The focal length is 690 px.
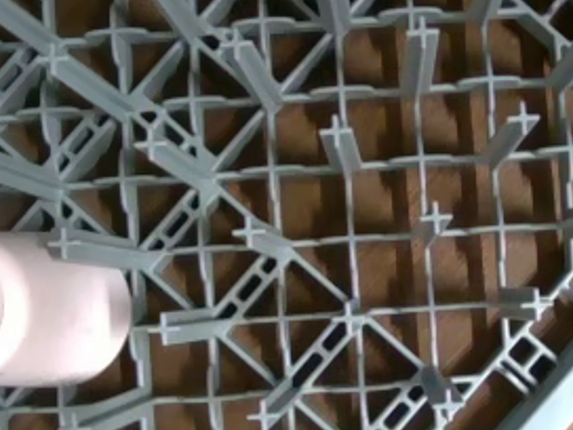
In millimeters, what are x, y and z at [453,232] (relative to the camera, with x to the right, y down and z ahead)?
(88, 9, 351)

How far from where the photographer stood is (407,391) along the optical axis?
340mm

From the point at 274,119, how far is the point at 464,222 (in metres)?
0.114

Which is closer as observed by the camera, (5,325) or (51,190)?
(5,325)

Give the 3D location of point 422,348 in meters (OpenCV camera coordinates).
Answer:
(0.071, 0.069, 0.346)

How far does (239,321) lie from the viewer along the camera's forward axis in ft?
1.165

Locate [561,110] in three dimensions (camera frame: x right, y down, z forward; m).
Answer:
(0.145, -0.055, 0.348)

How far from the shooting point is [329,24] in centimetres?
36.7

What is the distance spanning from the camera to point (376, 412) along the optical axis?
1.134ft

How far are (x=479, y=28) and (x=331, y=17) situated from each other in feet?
0.263

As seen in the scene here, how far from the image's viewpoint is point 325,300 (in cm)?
35.7

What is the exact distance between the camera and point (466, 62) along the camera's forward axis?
36.5 cm

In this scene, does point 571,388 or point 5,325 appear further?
point 571,388

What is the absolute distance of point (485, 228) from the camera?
1.142 ft

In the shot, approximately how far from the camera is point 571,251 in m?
0.338

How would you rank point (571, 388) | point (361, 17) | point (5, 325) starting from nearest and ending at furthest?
point (5, 325) < point (571, 388) < point (361, 17)

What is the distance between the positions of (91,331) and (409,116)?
0.191m

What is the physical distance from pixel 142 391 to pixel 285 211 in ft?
0.390

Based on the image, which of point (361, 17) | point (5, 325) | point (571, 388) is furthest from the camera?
point (361, 17)

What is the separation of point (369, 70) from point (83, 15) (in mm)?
158

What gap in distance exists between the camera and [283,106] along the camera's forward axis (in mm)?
374

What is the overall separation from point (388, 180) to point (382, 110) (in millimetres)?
38

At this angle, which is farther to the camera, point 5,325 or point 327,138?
point 327,138
